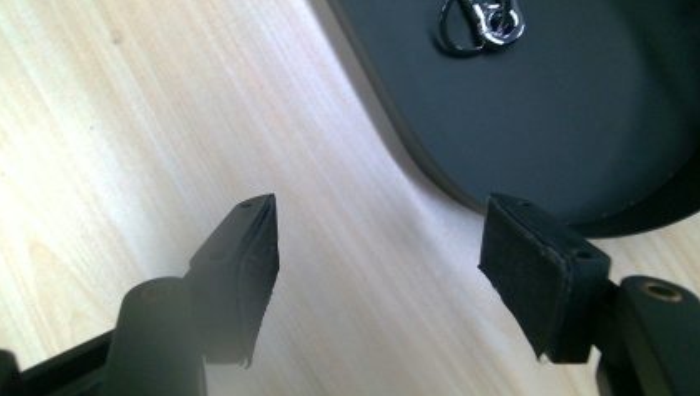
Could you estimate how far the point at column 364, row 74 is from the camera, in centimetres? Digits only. 16.1
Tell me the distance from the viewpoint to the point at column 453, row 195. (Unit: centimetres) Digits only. 15.7
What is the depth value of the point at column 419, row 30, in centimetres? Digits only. 16.0
